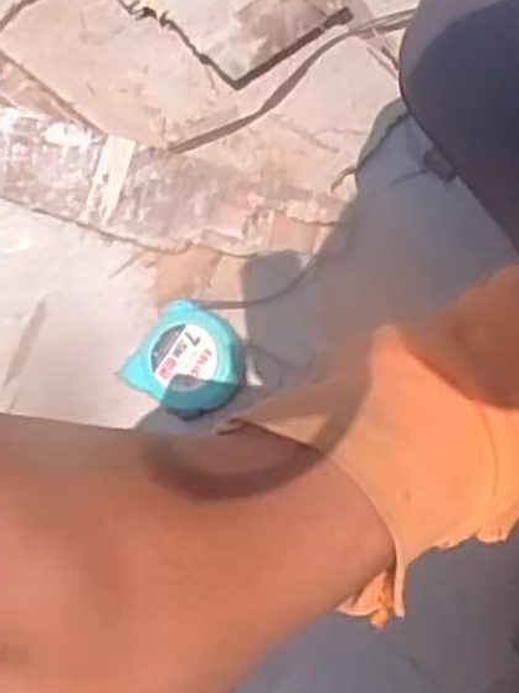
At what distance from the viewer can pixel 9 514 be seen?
174mm

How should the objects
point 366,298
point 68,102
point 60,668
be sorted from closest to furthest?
point 60,668 < point 366,298 < point 68,102

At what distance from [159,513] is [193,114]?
0.61m

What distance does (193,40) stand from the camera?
0.76 meters

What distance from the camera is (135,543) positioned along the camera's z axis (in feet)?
0.60

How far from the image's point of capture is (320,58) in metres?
0.75

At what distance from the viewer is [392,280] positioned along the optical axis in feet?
2.33

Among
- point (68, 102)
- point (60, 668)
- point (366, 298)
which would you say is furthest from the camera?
point (68, 102)

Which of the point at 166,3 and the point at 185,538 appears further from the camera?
the point at 166,3

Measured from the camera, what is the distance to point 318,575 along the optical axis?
200mm

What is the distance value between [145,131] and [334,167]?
0.16 metres

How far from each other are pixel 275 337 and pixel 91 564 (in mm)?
540

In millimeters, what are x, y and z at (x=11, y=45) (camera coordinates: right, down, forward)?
(-211, -258, 812)

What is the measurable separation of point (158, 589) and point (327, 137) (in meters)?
0.59

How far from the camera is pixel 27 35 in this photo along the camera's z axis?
812 millimetres

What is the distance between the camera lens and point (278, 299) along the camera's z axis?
2.316ft

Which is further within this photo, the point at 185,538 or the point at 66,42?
the point at 66,42

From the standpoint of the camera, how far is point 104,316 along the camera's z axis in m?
0.74

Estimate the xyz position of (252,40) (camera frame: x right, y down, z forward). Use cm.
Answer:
(-0.5, -24.6, 74.3)

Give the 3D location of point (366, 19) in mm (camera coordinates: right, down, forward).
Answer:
(89, -270, 752)

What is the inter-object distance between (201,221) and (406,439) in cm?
52.3

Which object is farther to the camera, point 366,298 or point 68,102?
point 68,102

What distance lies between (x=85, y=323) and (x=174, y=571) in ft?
1.88
